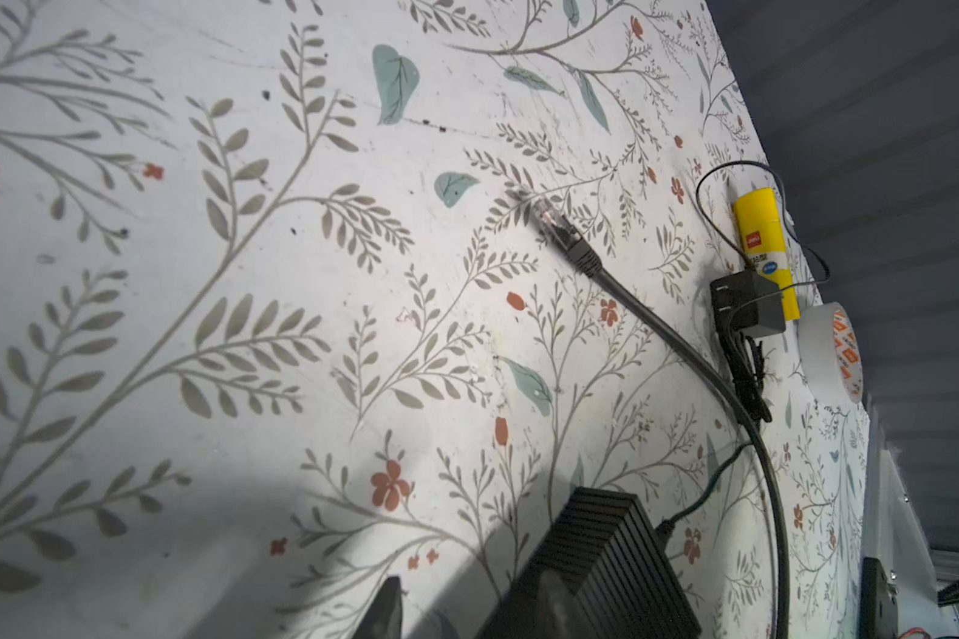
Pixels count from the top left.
Measured at the fingertips, my distance to the yellow tube is 13.7 inches.
